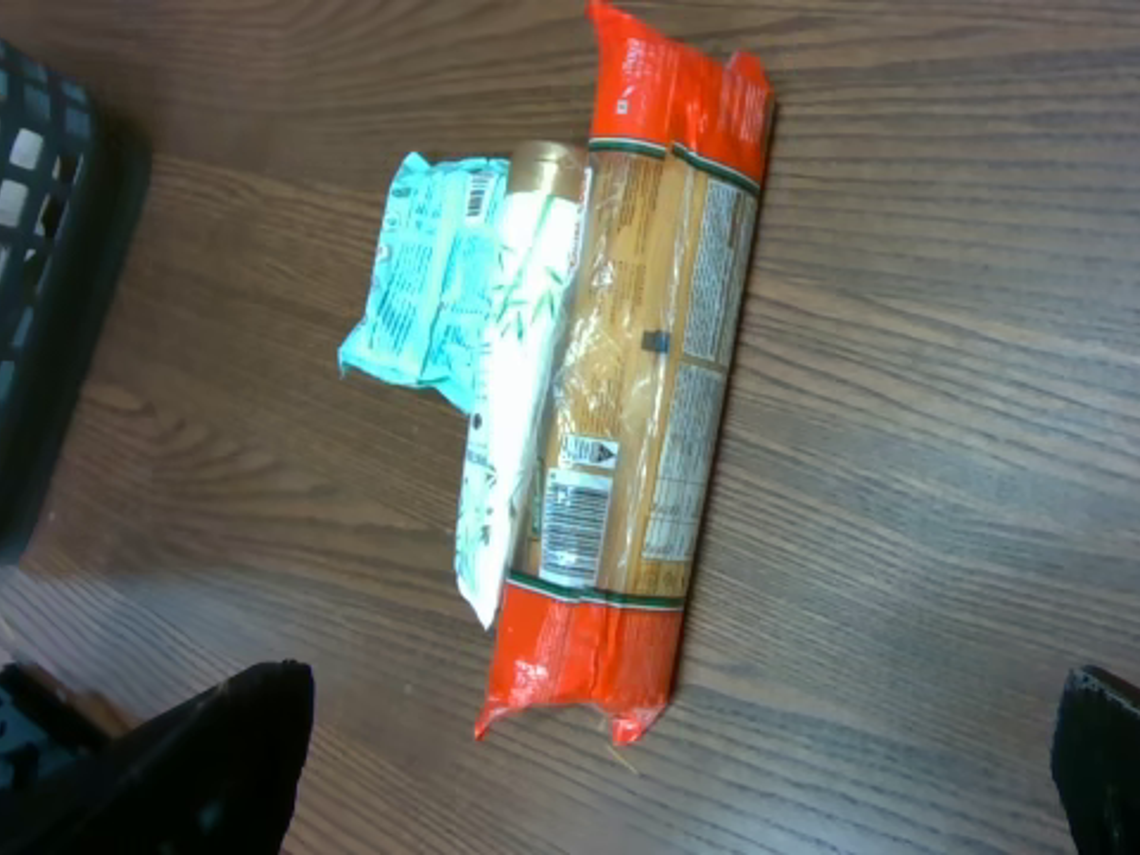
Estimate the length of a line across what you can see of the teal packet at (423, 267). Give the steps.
True size: about 11.9 cm
Endpoints: (403, 387), (442, 164)
Size in the image = sqrt((442 - 403)^2 + (387 - 164)^2) = 226 px
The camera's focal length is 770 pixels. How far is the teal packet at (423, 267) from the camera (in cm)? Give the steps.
Depth = focal length * true size / size in the image = 770 * 11.9 / 226 = 40.5 cm
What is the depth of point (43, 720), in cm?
47.6
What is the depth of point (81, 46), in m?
0.591
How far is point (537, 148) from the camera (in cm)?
35.2
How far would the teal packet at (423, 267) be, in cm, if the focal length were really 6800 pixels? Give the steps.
Depth = focal length * true size / size in the image = 6800 * 11.9 / 226 = 358.1 cm
